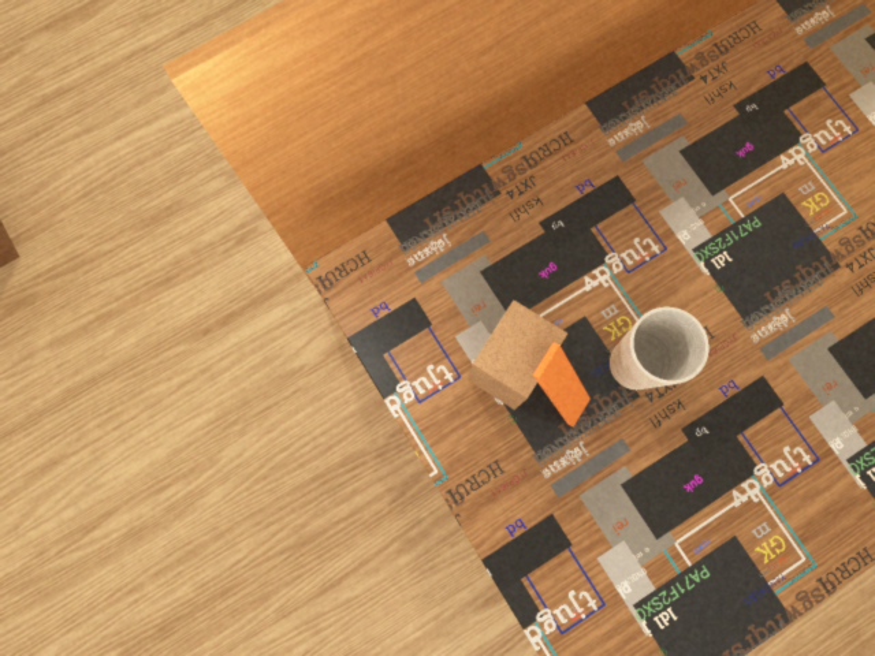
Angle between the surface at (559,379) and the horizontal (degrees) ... 64°
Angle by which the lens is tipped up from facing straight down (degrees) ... 12°
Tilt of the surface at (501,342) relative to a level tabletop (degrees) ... 0°
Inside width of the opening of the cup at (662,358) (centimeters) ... 9.1 cm
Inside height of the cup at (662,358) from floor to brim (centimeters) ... 15.3 cm
